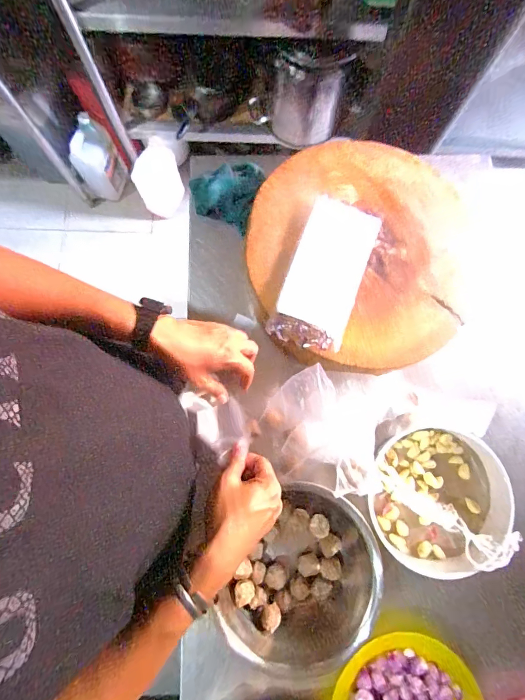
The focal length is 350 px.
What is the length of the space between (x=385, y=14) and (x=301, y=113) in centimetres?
33.9

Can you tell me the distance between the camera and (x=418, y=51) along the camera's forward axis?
1045mm

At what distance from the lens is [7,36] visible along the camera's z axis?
103.9cm

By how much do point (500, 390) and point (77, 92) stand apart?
1520 mm

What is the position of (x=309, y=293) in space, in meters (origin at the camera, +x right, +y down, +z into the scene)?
(0.073, -0.087, 0.548)

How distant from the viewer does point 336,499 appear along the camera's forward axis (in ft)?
1.633

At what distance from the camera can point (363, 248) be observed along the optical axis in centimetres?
57.3

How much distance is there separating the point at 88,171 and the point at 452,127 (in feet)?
4.466

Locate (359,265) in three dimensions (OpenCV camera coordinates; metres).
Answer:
(0.155, -0.134, 0.565)

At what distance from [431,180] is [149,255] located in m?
1.344

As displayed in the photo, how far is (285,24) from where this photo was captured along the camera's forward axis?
96.2 cm

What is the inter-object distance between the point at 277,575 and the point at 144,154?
1.467m

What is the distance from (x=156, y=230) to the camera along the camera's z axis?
1.598 m

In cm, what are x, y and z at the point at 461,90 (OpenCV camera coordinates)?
(62.3, -81.4, 111.3)

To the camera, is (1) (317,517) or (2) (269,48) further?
(2) (269,48)

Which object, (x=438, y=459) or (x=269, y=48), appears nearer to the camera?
(x=438, y=459)

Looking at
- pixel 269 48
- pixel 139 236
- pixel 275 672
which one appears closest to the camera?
pixel 275 672

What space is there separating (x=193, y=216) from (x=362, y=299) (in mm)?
347

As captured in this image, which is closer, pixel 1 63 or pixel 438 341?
pixel 438 341

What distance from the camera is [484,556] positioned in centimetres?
51.6

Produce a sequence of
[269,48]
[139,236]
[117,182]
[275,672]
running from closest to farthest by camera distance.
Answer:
1. [275,672]
2. [269,48]
3. [117,182]
4. [139,236]

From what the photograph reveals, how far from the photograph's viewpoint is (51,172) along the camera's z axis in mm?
1402

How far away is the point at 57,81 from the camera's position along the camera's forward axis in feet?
3.852
